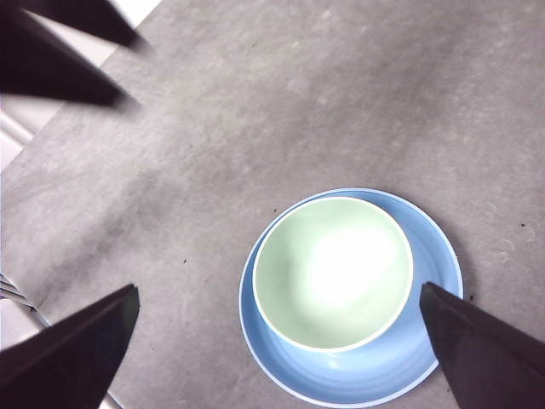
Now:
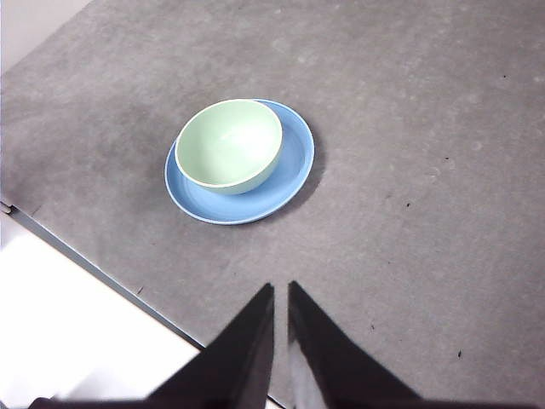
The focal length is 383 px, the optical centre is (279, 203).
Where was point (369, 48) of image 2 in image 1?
[404, 77]
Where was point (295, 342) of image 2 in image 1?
on the gripper
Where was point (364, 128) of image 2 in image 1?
[402, 185]
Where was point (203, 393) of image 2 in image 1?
on the gripper
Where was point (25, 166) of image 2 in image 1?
[36, 248]
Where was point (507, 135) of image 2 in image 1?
out of view
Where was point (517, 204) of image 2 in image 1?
out of view
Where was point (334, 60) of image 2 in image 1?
[361, 96]
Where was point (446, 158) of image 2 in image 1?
[522, 225]
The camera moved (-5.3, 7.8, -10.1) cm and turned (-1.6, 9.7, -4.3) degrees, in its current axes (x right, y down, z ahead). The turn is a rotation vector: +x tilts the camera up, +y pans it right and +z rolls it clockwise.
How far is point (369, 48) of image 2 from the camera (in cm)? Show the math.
In image 1: (404, 77)
Lens distortion: small
Corrected for the turn = (404, 77) rotated by (1.6, -9.7, 4.3) degrees = (345, 78)
Parallax in y = 78 − 48 = 30 px
Pixels from centre = 78 − 203 = -125 px
Depth = (focal length × move down − pixels from centre × move ahead) / parallax = (383 × 7.8 − (-125) × (-10.1)) / 30 = (2987.4 − 1262.5) / 30 = 1724.9 / 30 = 57.5 cm
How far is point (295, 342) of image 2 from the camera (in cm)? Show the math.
In image 1: it moves with the camera, so can't triangulate
Depth by eye ≈ 10.2 cm
